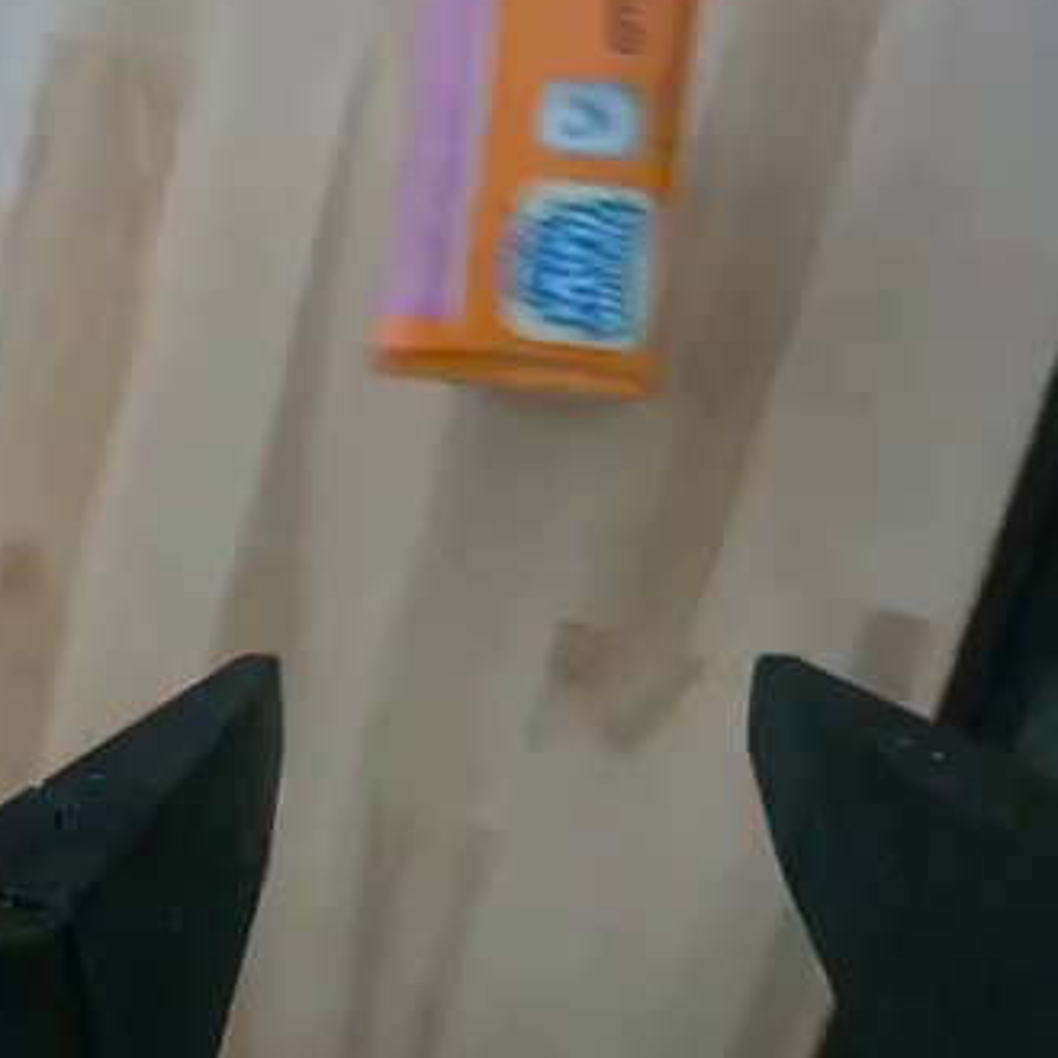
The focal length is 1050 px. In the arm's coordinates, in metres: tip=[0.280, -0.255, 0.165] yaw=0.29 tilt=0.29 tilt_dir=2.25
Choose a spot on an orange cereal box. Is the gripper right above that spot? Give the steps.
Orange cereal box: at (548, 152)
Going straight down, the gripper lands at: (536, 536)
Error right in the image ≈ 0.002 m
Error up in the image ≈ 0.067 m
Image right, in the arm's axes = (cos(yaw), sin(yaw)) = (cos(0.29), sin(0.29)) = (0.958, 0.286)
Image up, in the arm's axes = (-sin(yaw), cos(yaw)) = (-0.286, 0.958)
Move = error right × image right + error up × image up = 0.002 × (0.958, 0.286) + 0.067 × (-0.286, 0.958) = (-0.017, 0.065) m
New position = tip + move = (0.280, -0.255) + (-0.017, 0.065) = (0.263, -0.190) m
Length of the move = √((-0.017)² + 0.065²) = 0.067 m
Lined up (within 0.02 m)? 0.067 ≥ 0.02, so no
